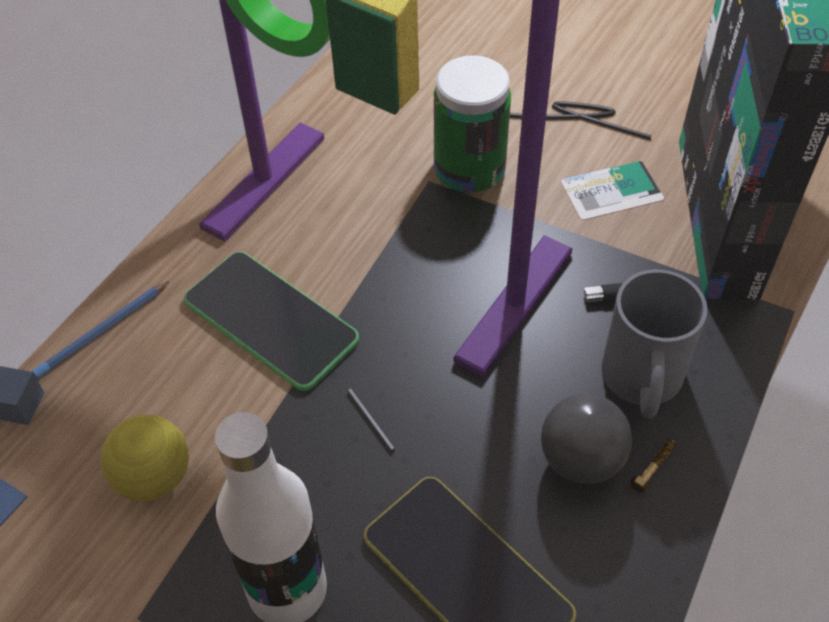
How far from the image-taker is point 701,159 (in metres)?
0.959

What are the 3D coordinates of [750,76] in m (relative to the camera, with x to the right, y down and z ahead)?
(0.256, -0.178, 0.803)

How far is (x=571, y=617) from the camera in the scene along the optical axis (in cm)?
76.6

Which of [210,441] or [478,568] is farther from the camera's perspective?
[210,441]

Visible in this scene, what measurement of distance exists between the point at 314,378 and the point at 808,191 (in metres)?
0.511

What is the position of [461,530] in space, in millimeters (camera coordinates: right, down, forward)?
(36, 168, 808)

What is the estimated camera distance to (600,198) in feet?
3.334

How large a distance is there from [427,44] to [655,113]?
0.847ft

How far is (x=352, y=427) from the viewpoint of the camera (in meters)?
0.872

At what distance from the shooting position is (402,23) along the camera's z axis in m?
0.736

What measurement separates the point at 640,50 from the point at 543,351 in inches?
16.26

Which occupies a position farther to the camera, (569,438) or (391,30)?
(569,438)

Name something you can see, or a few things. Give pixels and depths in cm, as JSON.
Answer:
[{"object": "ball", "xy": [144, 457], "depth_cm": 78.9}]

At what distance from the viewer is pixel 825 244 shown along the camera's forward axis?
38.53 inches

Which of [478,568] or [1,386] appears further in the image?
[1,386]

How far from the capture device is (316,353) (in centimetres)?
90.6

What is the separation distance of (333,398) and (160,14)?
199.4cm

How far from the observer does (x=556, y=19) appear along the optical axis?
681 mm
